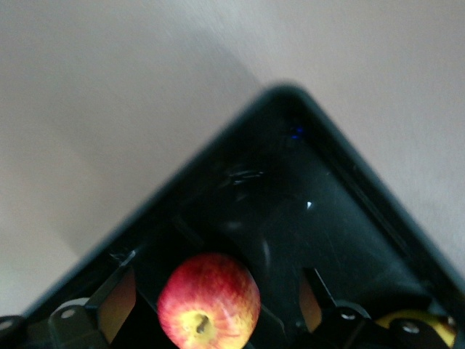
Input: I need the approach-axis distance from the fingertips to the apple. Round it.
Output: around 2cm
